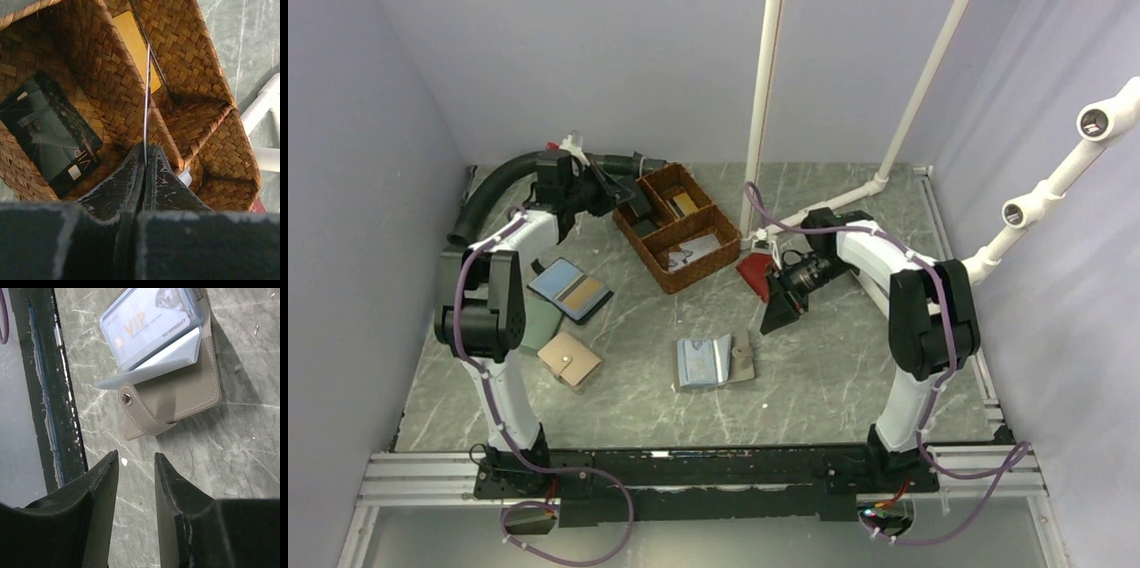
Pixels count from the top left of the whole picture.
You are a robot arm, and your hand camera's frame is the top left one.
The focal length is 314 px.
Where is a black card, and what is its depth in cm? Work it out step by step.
Position in the image: (49, 131)
Opposite edges: (19, 88), (86, 177)
Size in the image = sqrt((86 - 19)**2 + (177 - 88)**2) = 111 px
Actual size ~ 9.2 cm
Depth = focal length * actual size / size in the image = 314 * 9.2 / 111 = 26.0 cm
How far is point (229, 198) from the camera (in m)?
0.35
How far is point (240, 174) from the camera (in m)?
0.36
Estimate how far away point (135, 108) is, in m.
0.24
